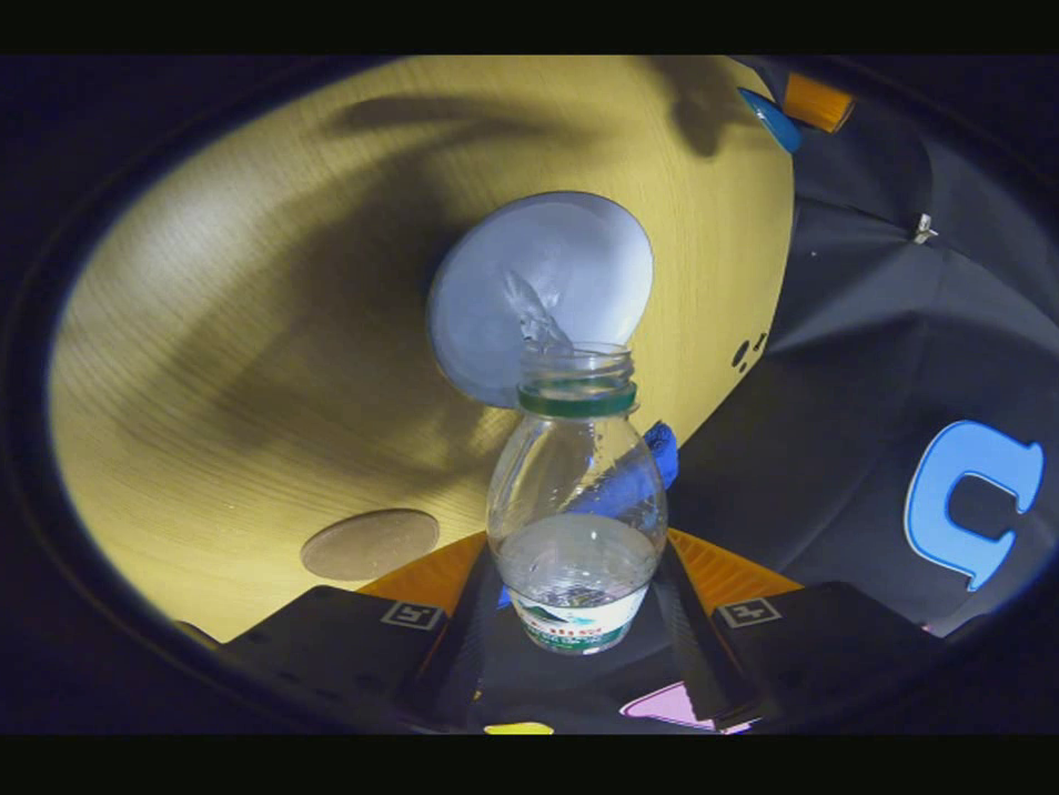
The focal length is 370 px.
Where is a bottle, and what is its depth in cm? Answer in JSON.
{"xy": [576, 521], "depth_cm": 10.5}
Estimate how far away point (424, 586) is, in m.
0.100
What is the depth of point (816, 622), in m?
0.062
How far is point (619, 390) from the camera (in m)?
0.100
